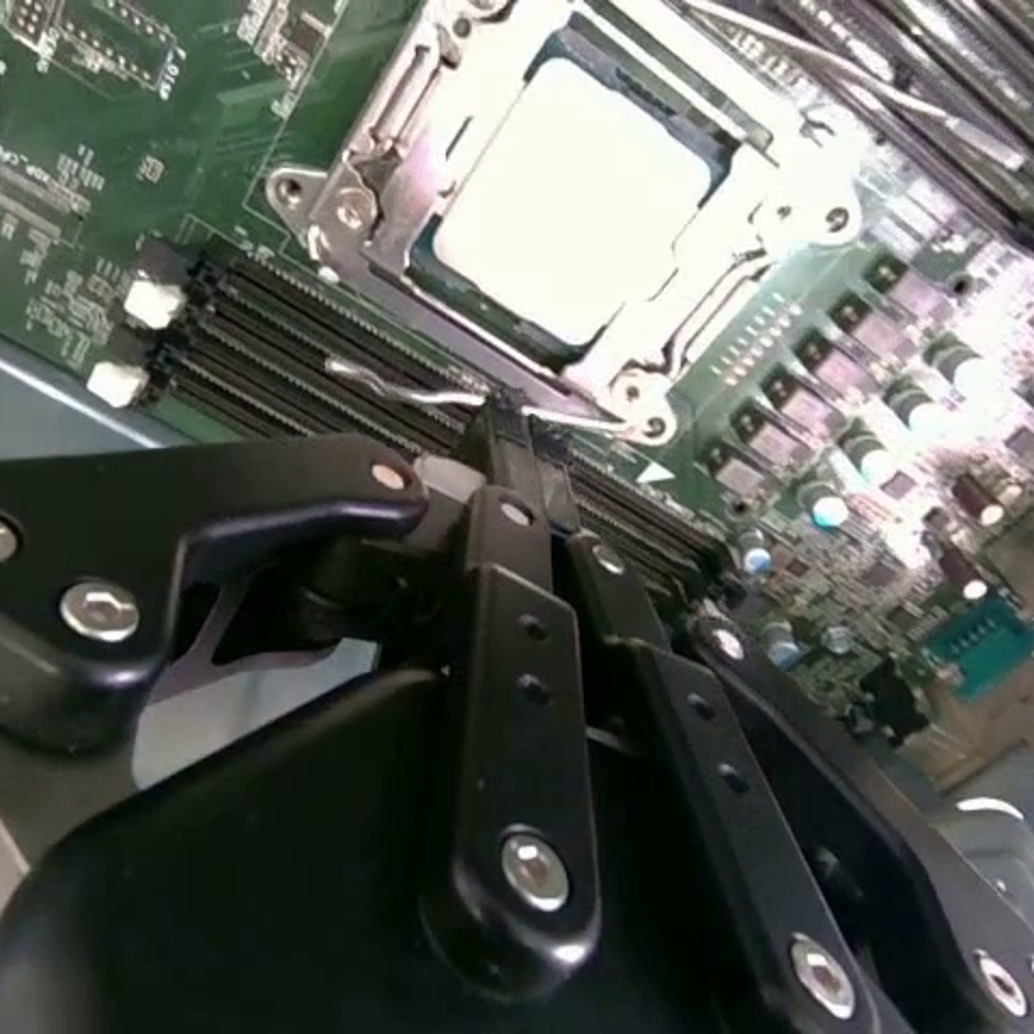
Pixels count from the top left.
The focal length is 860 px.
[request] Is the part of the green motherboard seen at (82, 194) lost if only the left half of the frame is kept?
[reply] no
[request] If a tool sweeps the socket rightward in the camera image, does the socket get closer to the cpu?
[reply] yes
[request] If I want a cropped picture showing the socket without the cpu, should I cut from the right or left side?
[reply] right
